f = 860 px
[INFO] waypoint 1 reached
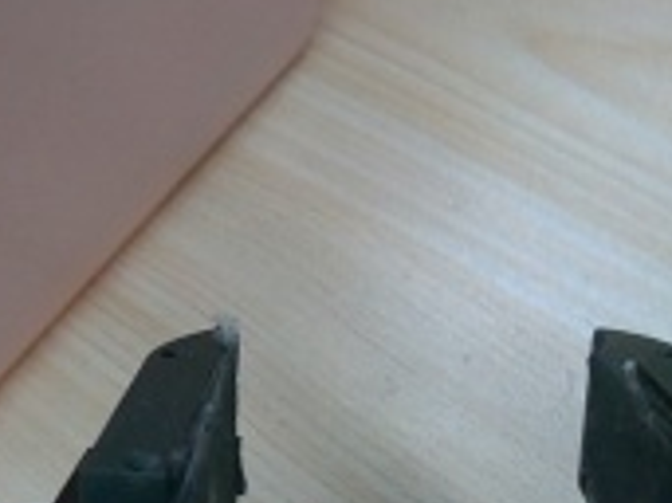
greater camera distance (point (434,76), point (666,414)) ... point (434,76)
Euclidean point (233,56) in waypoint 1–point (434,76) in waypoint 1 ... 4.1 centimeters
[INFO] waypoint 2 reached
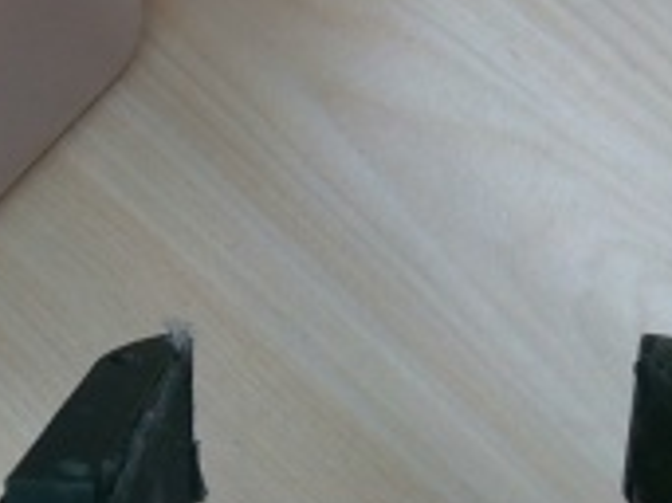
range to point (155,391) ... 8.5 centimeters
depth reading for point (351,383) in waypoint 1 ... 14.2 centimeters
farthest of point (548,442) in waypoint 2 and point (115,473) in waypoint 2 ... point (548,442) in waypoint 2
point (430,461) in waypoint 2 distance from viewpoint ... 18.5 centimeters
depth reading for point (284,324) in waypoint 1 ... 15.0 centimeters
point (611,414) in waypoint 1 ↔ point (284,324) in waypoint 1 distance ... 7.0 centimeters
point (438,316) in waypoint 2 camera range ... 19.4 centimeters
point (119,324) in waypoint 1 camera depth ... 15.4 centimeters
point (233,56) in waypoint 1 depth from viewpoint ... 16.1 centimeters
